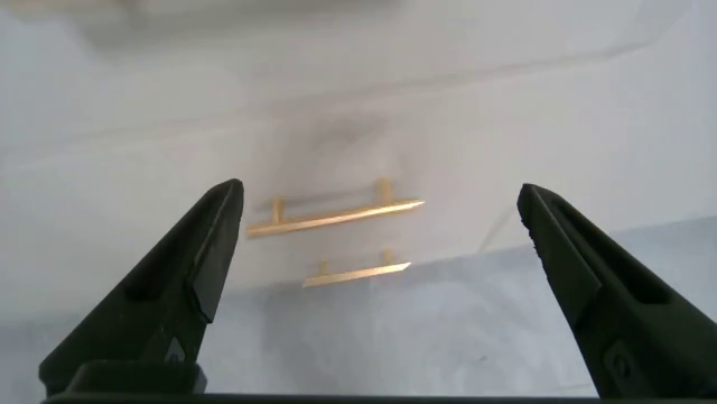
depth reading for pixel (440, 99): 27.1 cm.
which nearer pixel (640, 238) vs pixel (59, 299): Pixel (59, 299).
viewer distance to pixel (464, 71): 25.0 cm.
